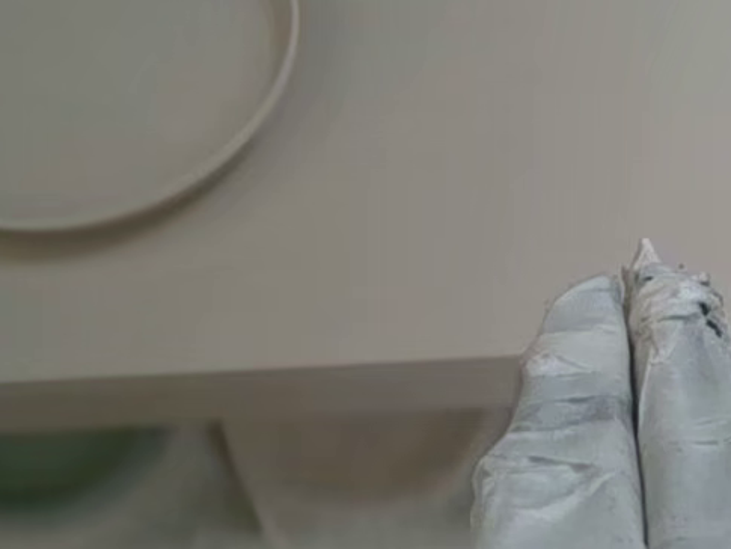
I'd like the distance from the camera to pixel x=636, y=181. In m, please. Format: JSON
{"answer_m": 0.421}

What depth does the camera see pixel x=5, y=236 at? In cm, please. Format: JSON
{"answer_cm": 44.2}

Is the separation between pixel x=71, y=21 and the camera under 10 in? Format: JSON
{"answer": false}

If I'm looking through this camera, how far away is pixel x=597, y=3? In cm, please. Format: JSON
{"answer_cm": 46.5}

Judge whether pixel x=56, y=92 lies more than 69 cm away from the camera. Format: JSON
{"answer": false}

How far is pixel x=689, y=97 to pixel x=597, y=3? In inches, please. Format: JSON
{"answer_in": 2.6}

